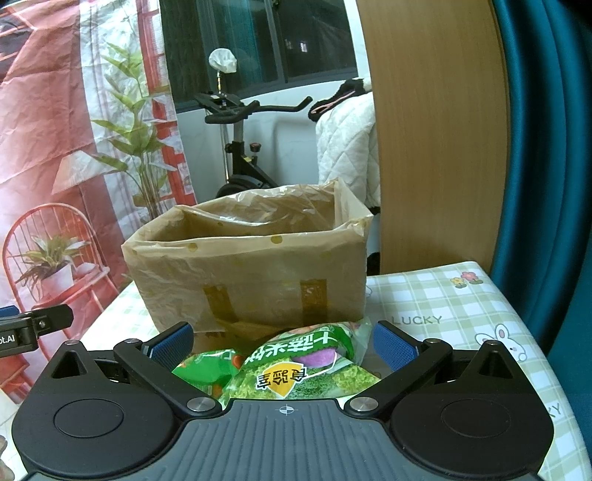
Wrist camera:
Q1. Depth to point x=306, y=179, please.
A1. 1.55 meters

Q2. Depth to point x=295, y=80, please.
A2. 1.42 meters

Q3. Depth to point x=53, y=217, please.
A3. 0.74 meters

